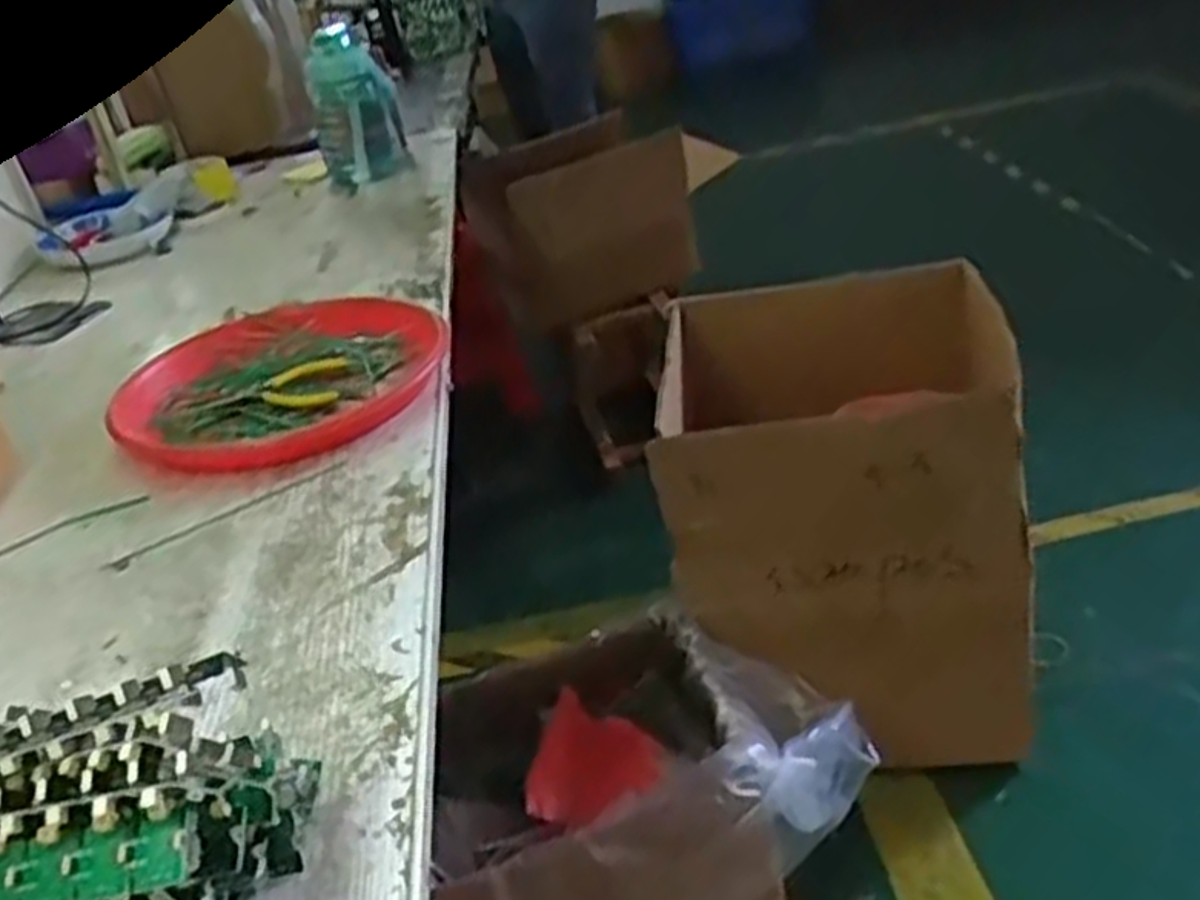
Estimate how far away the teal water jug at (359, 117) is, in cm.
160.3
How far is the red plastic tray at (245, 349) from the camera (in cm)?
97.4
